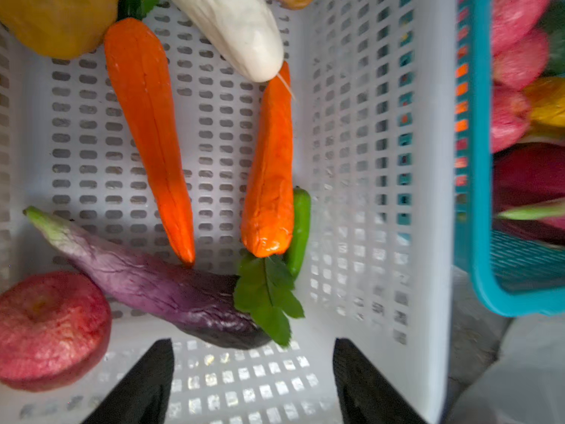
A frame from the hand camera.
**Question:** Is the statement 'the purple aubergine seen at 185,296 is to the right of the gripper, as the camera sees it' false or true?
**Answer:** false

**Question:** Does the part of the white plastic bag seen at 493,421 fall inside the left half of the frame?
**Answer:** no

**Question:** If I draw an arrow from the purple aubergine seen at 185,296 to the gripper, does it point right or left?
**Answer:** right

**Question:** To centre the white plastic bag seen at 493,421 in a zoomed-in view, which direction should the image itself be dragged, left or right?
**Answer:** left

